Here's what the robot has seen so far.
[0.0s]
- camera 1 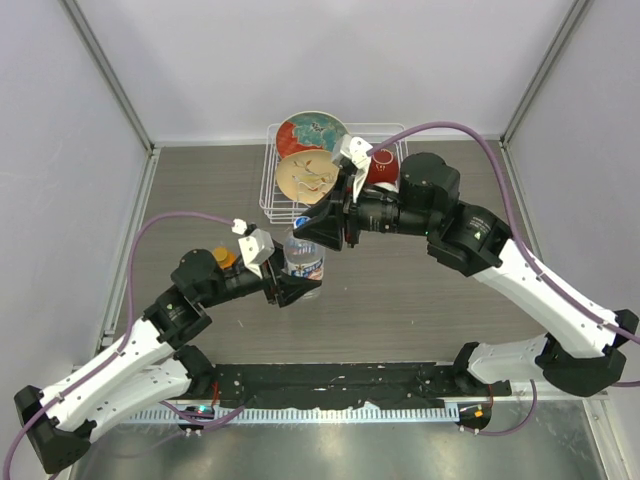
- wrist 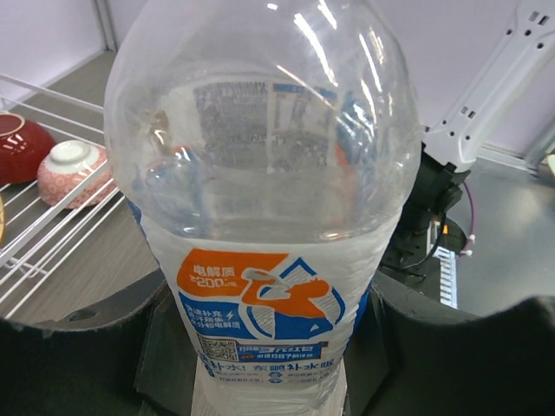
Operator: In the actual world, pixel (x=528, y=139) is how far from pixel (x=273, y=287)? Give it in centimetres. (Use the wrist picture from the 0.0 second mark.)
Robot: 82.5 cm
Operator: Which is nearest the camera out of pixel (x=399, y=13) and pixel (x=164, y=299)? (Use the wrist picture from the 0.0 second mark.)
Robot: pixel (x=164, y=299)
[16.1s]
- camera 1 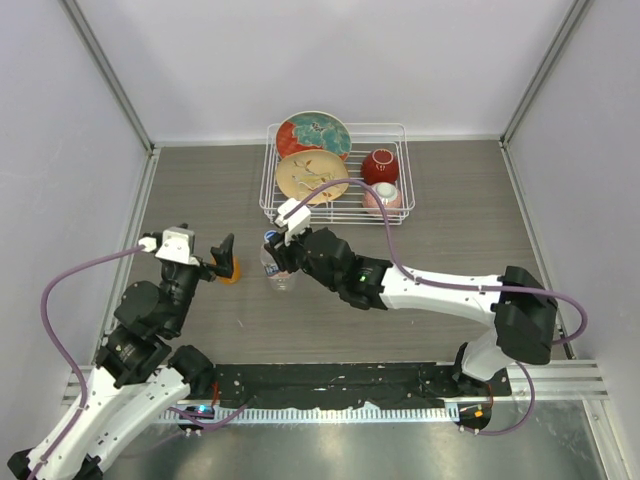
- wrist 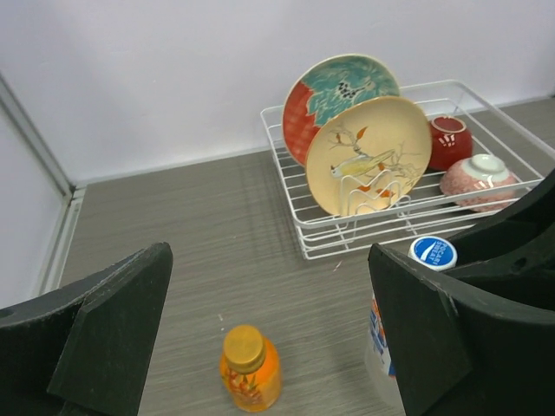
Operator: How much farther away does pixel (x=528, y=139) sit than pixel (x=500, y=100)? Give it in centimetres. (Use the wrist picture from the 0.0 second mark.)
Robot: 32.5 cm
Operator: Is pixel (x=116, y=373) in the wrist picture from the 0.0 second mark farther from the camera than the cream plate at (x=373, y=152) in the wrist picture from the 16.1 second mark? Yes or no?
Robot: no
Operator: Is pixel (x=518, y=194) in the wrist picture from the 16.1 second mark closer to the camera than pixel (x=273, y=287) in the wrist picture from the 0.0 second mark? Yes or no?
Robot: no
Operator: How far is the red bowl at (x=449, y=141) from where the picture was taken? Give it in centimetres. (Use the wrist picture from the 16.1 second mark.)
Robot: 60.0 cm
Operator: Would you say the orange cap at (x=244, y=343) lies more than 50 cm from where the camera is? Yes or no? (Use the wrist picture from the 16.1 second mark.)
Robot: no
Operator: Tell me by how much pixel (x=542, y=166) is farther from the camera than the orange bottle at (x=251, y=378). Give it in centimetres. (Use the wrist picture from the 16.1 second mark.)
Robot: 31.6 cm
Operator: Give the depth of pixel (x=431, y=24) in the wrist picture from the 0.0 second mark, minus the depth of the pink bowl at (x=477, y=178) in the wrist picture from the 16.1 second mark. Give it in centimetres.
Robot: 8.2 cm
